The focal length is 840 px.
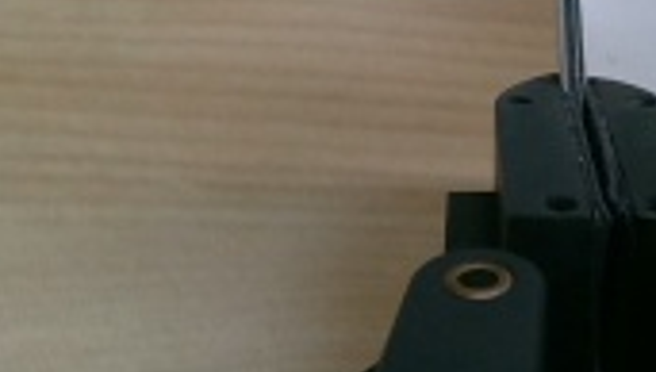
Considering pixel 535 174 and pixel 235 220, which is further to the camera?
pixel 235 220

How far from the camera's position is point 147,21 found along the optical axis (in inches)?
7.17

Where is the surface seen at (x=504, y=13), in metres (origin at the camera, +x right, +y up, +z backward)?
(0.045, 0.044, -0.207)

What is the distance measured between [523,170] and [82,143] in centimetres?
10.6

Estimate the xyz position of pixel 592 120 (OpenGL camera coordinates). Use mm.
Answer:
(30, 7, -90)

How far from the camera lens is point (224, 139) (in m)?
0.172

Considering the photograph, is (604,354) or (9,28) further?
(9,28)

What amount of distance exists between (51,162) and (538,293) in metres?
0.116

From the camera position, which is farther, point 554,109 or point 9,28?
point 9,28

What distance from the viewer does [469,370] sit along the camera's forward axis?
6.0 centimetres

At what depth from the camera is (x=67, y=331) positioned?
0.487ft

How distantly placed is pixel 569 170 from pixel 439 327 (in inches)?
0.96

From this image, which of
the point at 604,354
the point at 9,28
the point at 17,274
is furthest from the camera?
the point at 9,28

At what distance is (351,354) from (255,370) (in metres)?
0.017

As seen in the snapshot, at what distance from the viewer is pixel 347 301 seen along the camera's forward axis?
160 mm

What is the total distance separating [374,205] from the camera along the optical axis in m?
0.171

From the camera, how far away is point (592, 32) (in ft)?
0.420

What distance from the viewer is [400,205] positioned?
172 mm

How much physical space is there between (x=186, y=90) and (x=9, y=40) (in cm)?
3.3

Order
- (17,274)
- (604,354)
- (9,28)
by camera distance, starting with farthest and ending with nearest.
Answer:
(9,28) > (17,274) > (604,354)

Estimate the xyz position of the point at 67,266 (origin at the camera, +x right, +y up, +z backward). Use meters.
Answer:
(-0.042, -0.013, -0.154)

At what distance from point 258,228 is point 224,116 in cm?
2.5

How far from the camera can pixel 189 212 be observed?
6.40 inches
